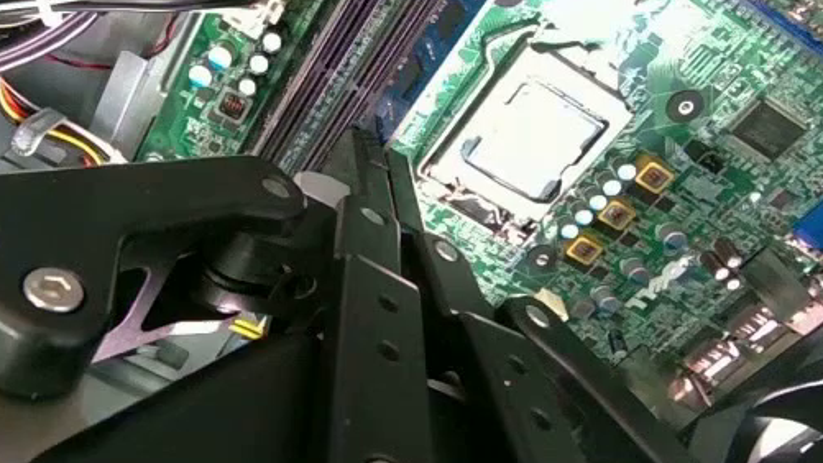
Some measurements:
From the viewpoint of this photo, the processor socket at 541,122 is 22 centimeters away.
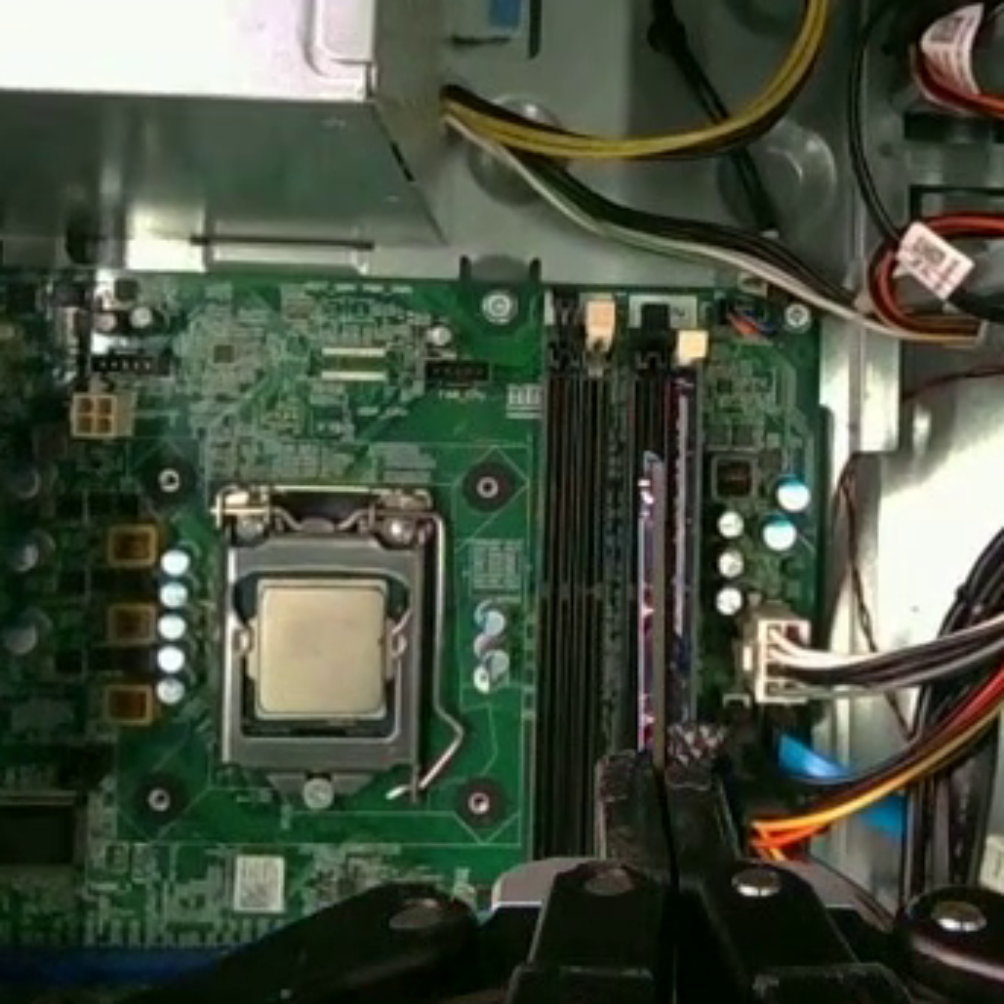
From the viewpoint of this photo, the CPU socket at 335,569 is 27 centimeters away.
